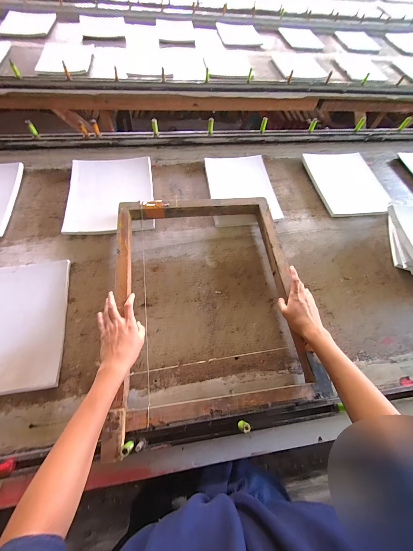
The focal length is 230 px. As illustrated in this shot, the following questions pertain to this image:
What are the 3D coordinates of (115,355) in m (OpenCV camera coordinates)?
(-0.155, 0.137, 0.385)

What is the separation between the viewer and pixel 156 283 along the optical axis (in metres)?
0.547

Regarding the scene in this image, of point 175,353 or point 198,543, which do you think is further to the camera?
point 175,353

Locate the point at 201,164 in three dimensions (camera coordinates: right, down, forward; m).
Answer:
(-0.016, -0.375, 0.758)

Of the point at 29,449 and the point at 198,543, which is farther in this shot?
the point at 29,449

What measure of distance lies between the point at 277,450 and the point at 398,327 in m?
0.416

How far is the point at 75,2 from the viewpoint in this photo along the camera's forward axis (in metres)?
1.318

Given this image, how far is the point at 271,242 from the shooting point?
567 millimetres

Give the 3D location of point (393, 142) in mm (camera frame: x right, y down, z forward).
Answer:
(749, -531, 900)

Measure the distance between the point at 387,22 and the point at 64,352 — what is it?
9.013ft

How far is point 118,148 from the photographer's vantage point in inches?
29.95

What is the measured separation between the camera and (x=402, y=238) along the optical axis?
570mm

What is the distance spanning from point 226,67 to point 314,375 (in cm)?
143.2

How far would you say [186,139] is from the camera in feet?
2.549

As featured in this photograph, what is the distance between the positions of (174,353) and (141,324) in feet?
0.315

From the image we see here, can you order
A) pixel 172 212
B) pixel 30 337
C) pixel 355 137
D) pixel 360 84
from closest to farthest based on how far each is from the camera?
pixel 30 337 < pixel 172 212 < pixel 355 137 < pixel 360 84

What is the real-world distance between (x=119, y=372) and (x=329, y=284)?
52.1 cm

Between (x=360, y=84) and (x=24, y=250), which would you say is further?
(x=360, y=84)

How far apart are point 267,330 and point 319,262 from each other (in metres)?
0.247

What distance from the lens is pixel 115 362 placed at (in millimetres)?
378

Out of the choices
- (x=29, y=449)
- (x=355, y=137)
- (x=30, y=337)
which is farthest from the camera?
(x=355, y=137)

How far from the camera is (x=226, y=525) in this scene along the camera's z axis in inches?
7.49

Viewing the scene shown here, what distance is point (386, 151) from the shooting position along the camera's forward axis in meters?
0.856
